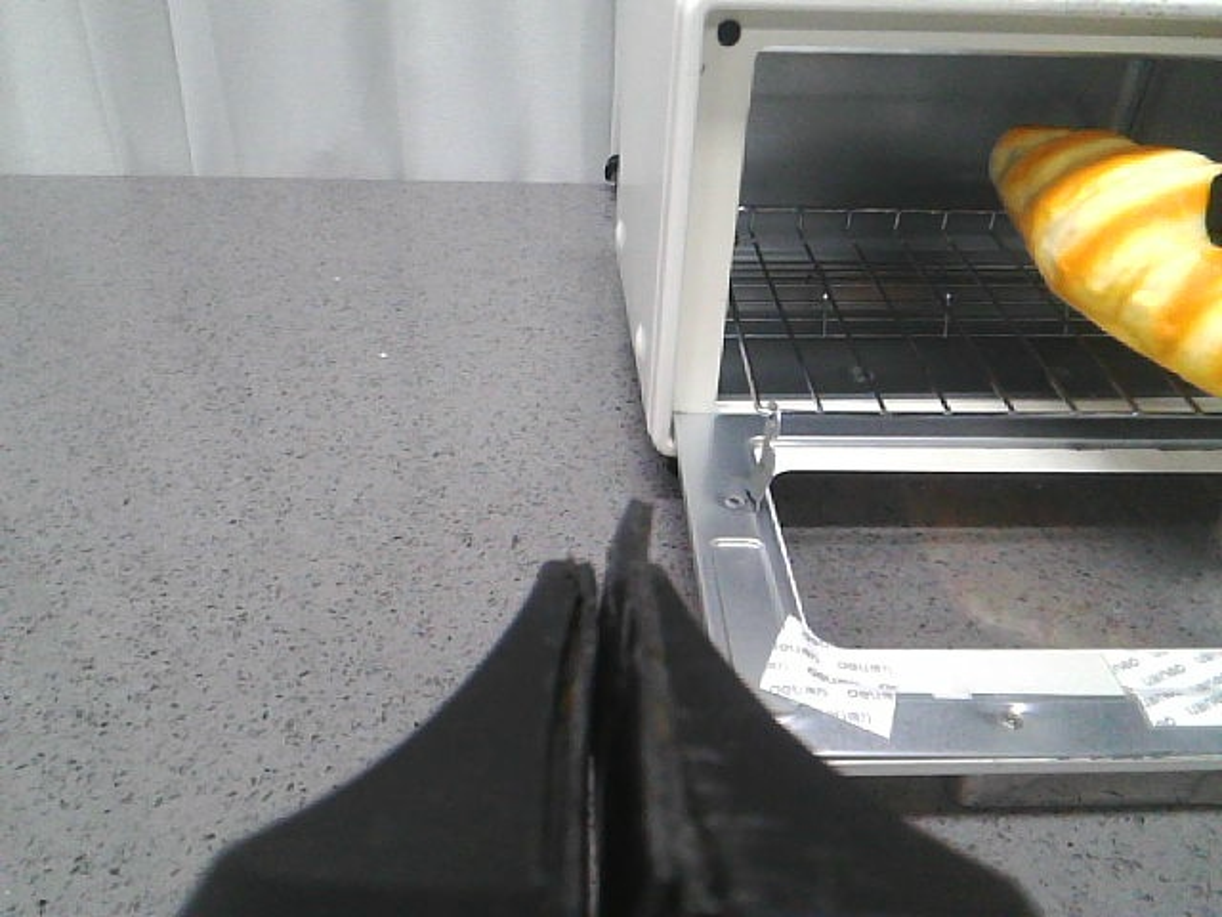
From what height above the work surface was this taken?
9.8 inches
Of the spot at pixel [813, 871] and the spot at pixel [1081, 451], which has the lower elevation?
the spot at pixel [1081, 451]
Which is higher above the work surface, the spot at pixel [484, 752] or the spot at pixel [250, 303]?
the spot at pixel [484, 752]
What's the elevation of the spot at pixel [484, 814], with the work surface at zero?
7.6 inches
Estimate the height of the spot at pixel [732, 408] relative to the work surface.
1.6 inches
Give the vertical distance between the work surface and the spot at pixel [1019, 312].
1.2 inches
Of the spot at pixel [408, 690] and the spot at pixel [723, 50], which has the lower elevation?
the spot at pixel [408, 690]
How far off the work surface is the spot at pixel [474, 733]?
7.3 inches
